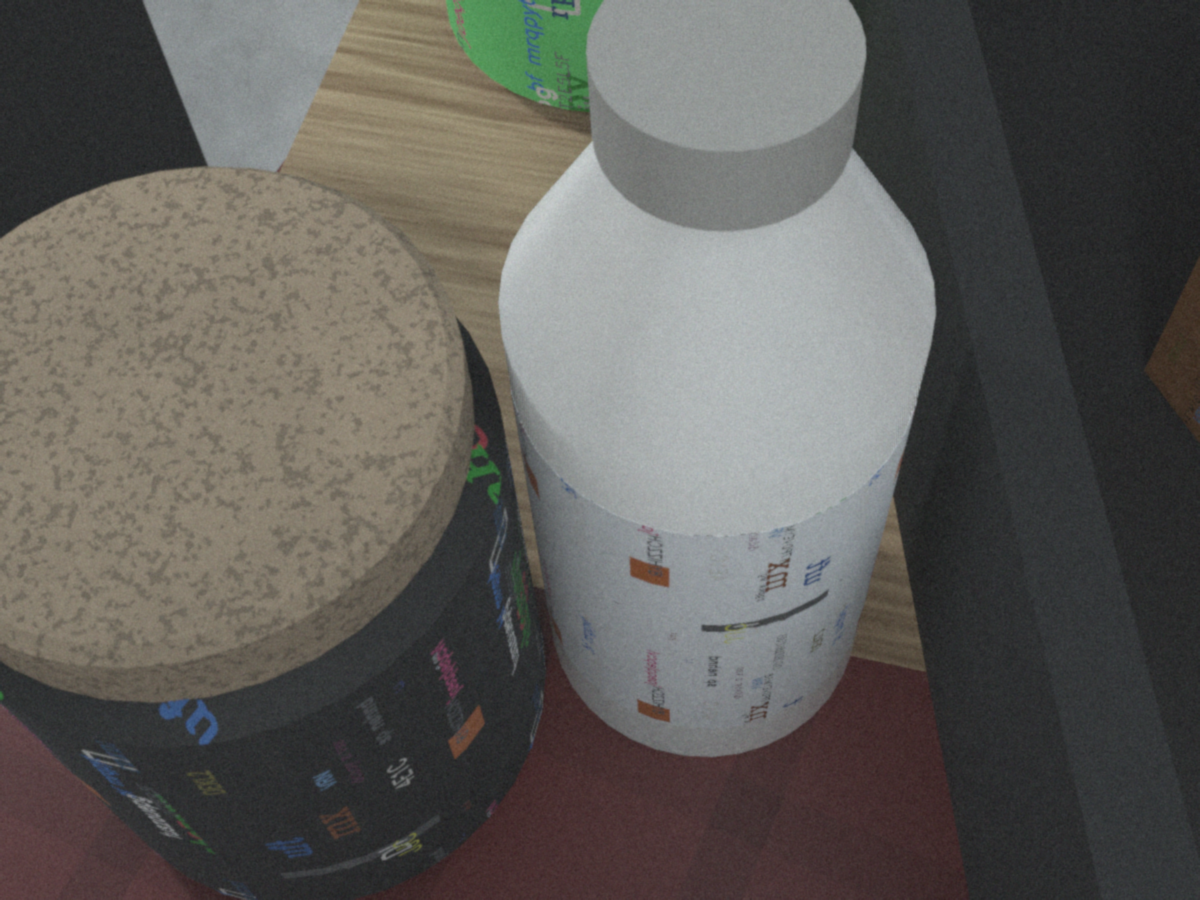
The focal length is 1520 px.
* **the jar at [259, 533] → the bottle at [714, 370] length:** 5.8 cm
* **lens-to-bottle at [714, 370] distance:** 18.0 cm
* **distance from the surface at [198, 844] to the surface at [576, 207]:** 11.5 cm
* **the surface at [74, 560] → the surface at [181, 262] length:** 4.5 cm
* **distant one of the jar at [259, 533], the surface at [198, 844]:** the surface at [198, 844]
